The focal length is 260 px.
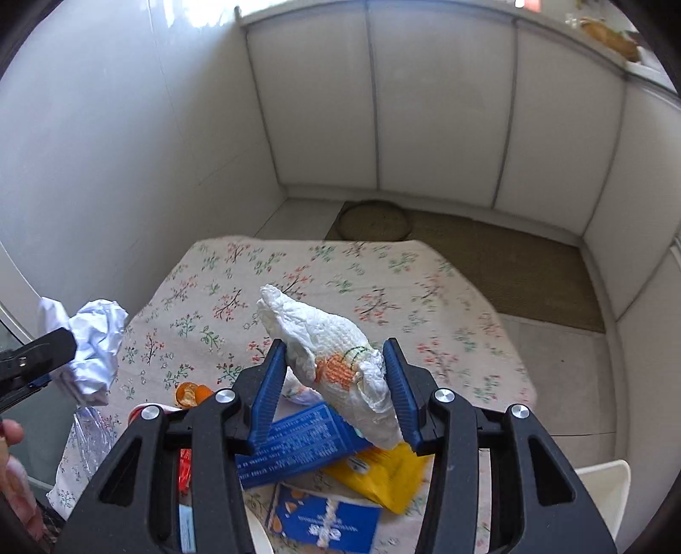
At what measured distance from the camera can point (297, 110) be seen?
2.348 ft

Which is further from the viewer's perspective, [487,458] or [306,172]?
[306,172]

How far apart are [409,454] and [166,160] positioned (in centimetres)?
72.1

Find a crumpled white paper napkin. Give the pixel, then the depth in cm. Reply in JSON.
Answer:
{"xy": [328, 354], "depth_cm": 10.6}

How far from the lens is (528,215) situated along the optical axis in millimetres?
687

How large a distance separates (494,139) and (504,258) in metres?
0.366

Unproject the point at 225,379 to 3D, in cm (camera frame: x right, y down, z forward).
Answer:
(-13.5, 12.1, 28.9)

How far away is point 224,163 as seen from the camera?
685 millimetres

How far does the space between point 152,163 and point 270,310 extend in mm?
596

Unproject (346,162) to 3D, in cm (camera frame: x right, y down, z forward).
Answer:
(4.0, -39.9, 81.7)

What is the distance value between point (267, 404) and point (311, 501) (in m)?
0.184

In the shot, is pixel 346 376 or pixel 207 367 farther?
pixel 207 367

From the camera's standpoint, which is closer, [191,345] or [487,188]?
[191,345]

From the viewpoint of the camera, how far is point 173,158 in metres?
0.513

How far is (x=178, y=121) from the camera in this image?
48.1 centimetres

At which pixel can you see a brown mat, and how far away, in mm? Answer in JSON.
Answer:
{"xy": [490, 256], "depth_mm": 714}

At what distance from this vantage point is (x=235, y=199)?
776mm

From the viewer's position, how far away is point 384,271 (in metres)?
0.366

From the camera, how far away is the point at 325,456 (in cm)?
18.2
